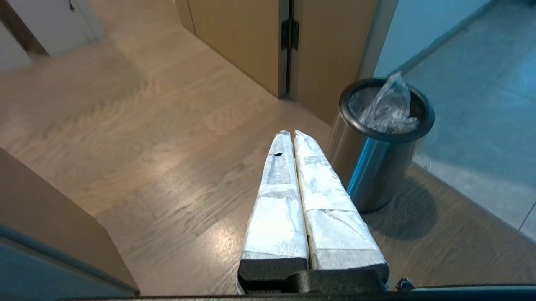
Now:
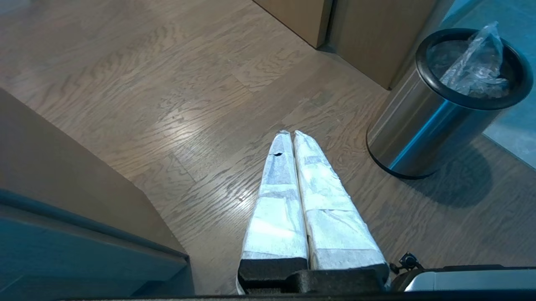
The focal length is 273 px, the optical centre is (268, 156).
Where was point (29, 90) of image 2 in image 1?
[14, 135]
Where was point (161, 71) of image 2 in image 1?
[137, 118]
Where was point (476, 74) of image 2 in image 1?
[393, 115]
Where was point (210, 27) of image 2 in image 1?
[186, 81]
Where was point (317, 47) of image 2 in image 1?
[279, 96]
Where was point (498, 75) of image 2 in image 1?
[409, 114]
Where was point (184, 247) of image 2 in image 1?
[136, 282]
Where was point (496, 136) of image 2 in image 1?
[439, 173]
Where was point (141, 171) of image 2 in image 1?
[105, 208]
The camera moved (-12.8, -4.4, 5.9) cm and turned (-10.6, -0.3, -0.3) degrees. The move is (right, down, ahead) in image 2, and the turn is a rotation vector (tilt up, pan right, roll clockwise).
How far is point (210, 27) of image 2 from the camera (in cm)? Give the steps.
Match in image 1: (186, 81)
Lens distortion: small
Corrected for the turn = (186, 81) rotated by (10.6, 0.3, 0.3) degrees = (182, 23)
Parallax in x = 182 - 210 = -28 px
Pixels from centre = 182 - 268 = -86 px
Depth = (focal length * move right - pixels from centre * move ahead) / parallax = (273 * (-12.8) - (-86) * 5.9) / (-28) = (-3494.4 - (-507.4)) / (-28) = -2987 / (-28) = 106.7 cm
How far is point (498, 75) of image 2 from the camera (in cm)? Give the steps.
Match in image 1: (409, 114)
Lens distortion: small
Corrected for the turn = (409, 114) rotated by (10.6, 0.3, 0.3) degrees = (418, 61)
Parallax in x = 418 - 498 = -80 px
Pixels from centre = 418 - 268 = 150 px
Depth = (focal length * move right - pixels from centre * move ahead) / parallax = (273 * (-12.8) - 150 * 5.9) / (-80) = (-3494.4 - 885) / (-80) = -4379.4 / (-80) = 54.7 cm
